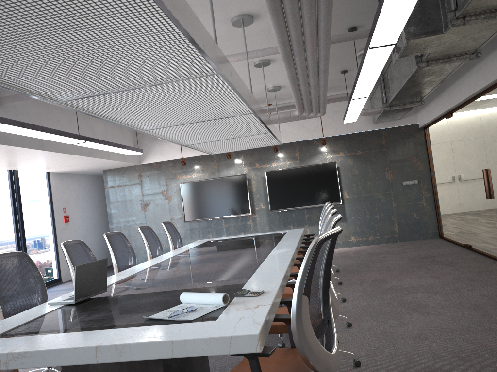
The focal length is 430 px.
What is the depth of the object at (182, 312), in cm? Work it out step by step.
Opposite edges: (168, 317), (196, 308)
Physical size: about 17.2 cm
Size in pixels = sqrt((196 - 168)^2 + (317 - 308)^2) = 29 px
Distance from the camera = focal length * physical size / size in pixels = 430 * 17.2 / 29 = 255.0 cm
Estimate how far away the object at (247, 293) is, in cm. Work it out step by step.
Opposite edges: (235, 292), (263, 292)
Physical size: about 18.2 cm
Size in pixels = 263 - 235 = 28 px
Distance from the camera = focal length * physical size / size in pixels = 430 * 18.2 / 28 = 279.5 cm
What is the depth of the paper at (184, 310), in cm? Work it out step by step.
Opposite edges: (144, 317), (229, 297)
Physical size: about 51.6 cm
Size in pixels = sqrt((229 - 144)^2 + (317 - 297)^2) = 87 px
Distance from the camera = focal length * physical size / size in pixels = 430 * 51.6 / 87 = 255.0 cm
